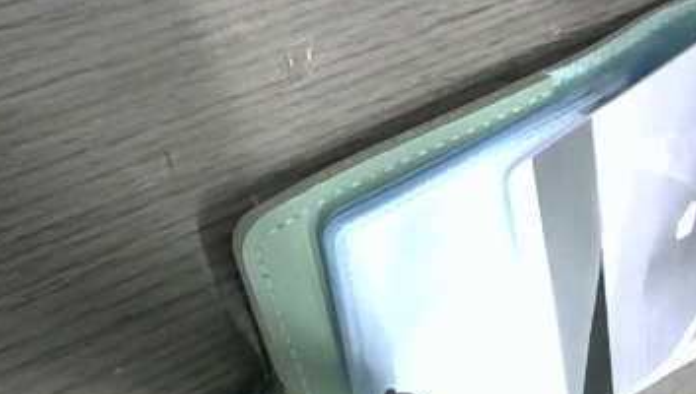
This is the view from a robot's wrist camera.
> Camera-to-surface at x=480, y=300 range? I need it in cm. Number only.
15.5
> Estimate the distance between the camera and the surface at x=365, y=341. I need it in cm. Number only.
14.4
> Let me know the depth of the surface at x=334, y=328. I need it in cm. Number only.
14.1
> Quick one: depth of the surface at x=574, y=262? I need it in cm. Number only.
16.6
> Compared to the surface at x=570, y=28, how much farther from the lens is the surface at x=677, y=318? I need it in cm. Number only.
5.3
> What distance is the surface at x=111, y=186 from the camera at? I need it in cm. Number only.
11.4
